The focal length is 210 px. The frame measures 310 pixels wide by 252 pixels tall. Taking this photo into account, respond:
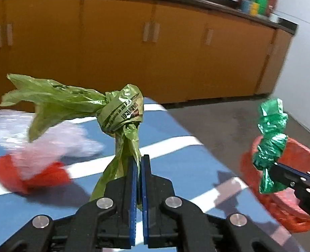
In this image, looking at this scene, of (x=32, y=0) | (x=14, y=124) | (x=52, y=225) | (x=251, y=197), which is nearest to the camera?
(x=52, y=225)

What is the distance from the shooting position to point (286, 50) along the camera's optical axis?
165.3 centimetres

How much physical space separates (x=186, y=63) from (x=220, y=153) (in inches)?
23.38

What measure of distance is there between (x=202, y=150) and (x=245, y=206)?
14.2cm

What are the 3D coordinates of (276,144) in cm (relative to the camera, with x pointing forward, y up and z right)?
(22.1, -2.6, 14.8)

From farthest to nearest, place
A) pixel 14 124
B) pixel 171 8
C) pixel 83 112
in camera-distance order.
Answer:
pixel 171 8 > pixel 14 124 > pixel 83 112

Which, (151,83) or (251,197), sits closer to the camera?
(251,197)

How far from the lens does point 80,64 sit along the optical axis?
0.98 metres

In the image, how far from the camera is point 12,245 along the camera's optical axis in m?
0.05

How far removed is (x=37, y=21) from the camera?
74.7 cm

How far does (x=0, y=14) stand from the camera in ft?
2.08

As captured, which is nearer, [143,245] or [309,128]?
[143,245]

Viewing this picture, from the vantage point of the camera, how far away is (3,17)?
2.130ft

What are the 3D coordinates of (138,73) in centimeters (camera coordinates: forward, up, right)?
(116.7, 29.9, -9.7)

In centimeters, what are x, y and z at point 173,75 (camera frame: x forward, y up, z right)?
(128.5, 32.0, 12.4)

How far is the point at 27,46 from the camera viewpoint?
793 mm

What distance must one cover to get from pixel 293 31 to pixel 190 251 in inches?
88.06

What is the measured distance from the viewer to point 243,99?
184.5 centimetres

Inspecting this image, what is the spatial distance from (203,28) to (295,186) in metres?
1.19

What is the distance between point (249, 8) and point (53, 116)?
209.1cm

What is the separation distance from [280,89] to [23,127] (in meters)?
2.27

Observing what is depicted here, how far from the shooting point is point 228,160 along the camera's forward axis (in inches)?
45.33
